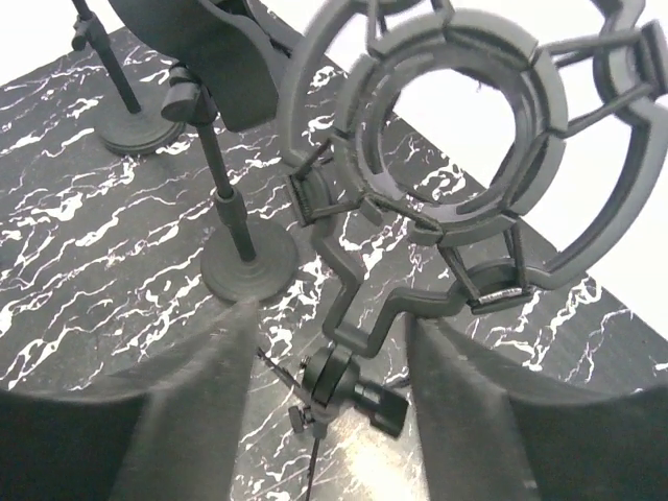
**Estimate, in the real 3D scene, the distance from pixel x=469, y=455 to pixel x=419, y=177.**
Approx. 481 mm

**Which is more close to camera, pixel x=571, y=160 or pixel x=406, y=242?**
Pixel x=571, y=160

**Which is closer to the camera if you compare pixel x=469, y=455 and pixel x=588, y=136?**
Pixel x=469, y=455

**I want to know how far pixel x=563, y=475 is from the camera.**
Approx. 52 mm

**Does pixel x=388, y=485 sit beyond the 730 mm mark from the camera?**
No

